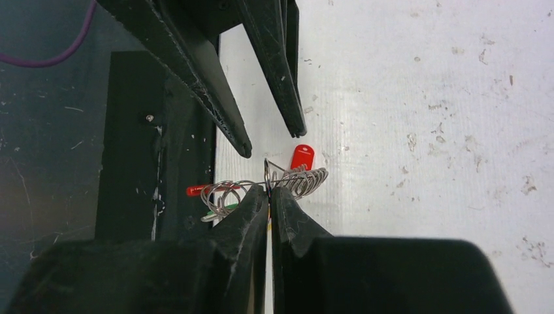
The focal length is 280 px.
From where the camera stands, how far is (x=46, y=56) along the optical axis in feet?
1.182

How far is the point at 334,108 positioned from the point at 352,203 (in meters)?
0.111

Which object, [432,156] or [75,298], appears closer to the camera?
[75,298]

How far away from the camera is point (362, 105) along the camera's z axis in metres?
0.332

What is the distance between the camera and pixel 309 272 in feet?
0.143

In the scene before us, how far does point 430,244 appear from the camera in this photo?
34 mm

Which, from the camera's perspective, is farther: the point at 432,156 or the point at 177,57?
the point at 432,156

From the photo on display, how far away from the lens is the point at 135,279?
31 mm

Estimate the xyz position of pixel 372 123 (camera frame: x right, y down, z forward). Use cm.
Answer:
(11.2, -3.8, 32.8)

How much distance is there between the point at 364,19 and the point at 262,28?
11.22 inches

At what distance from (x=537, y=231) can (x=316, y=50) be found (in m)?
0.317

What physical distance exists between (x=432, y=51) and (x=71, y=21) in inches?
18.01

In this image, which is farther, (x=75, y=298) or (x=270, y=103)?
(x=270, y=103)

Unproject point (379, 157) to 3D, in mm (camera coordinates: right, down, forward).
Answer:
(119, 1, 322)

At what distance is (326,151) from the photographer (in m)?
0.326

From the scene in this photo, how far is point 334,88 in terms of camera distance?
1.105 ft

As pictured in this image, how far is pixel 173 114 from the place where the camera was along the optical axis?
34.0 cm

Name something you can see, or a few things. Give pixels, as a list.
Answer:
- keyring [308,180]
